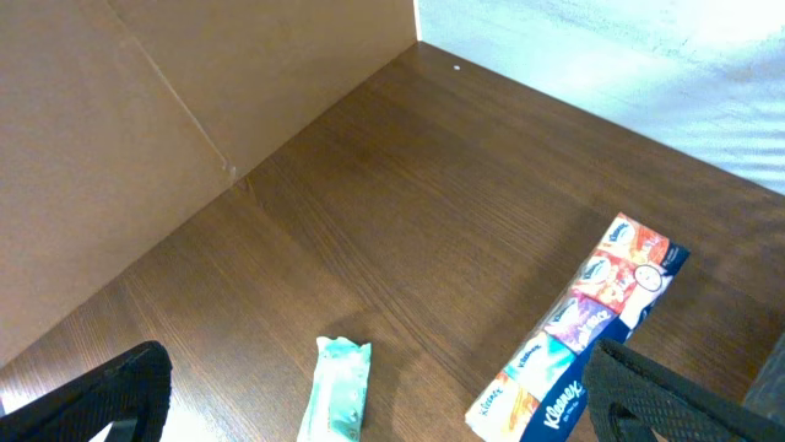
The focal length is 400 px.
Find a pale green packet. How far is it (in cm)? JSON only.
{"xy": [331, 424], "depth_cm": 36.5}
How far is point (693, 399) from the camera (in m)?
0.065
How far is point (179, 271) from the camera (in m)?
0.537
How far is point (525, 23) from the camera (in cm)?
55.5
